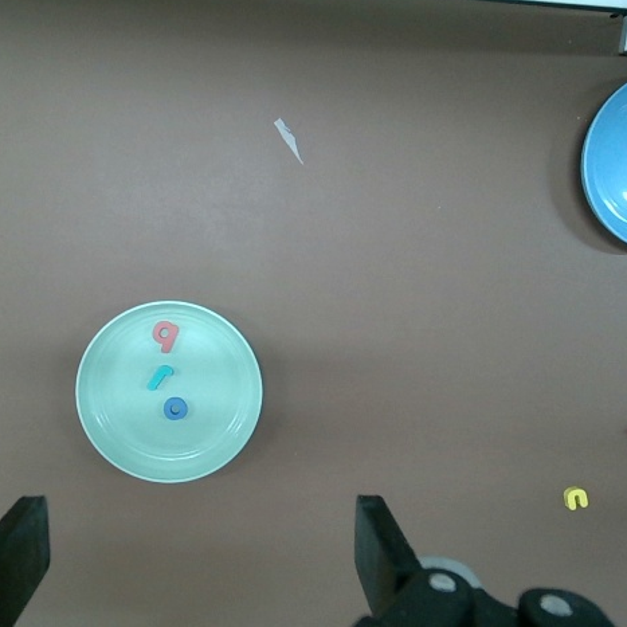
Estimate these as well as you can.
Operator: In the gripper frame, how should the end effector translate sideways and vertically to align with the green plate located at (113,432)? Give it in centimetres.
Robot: left by 12.5, down by 10.7
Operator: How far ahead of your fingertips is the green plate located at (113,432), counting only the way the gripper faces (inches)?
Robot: 15.7
